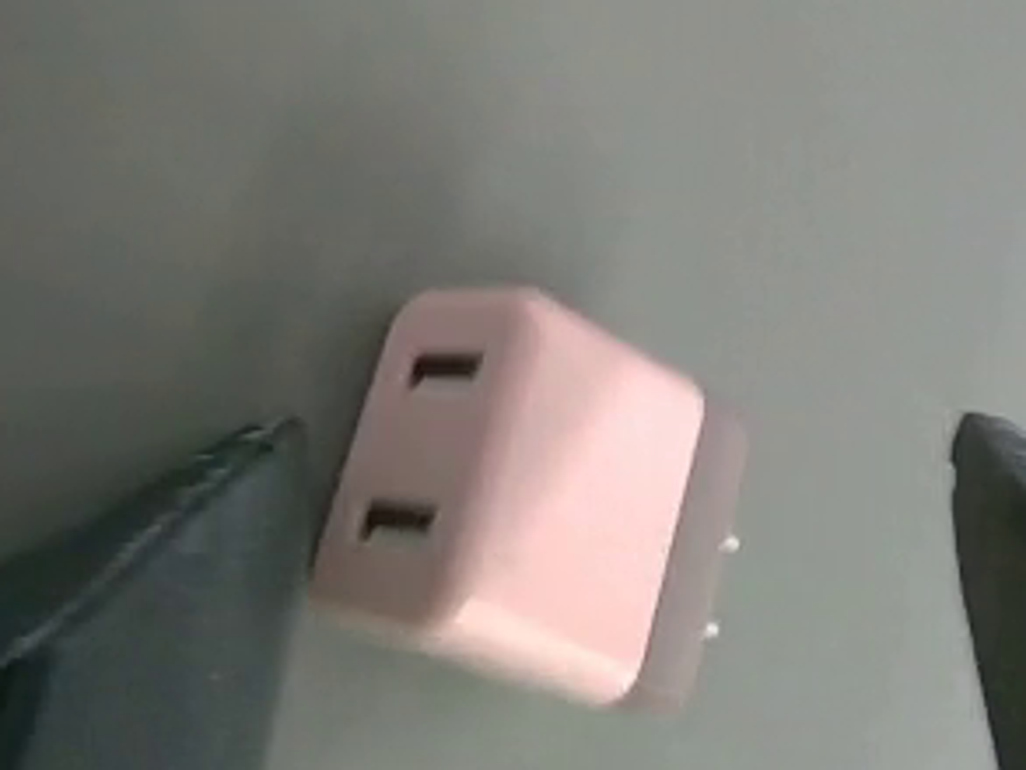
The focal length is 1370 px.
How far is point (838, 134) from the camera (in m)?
0.25
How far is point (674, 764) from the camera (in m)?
0.21
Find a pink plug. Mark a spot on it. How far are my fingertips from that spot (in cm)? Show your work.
Where the fingertips would meet: pixel (622, 451), depth ≈ 14.9 cm
Pink plug: pixel (530, 526), depth ≈ 14.6 cm
Forward = object depth - fingertip depth = 14.6 - 14.9 = -0.3 cm
Right of the fingertips ≈ -1.0 cm
Down from the fingertips ≈ 0.8 cm
Distance = √(forward² + right² + down²) = √((-0.3)² + (-1.0)² + 0.8²) = 1.3 cm
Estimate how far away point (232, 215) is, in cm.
14.8
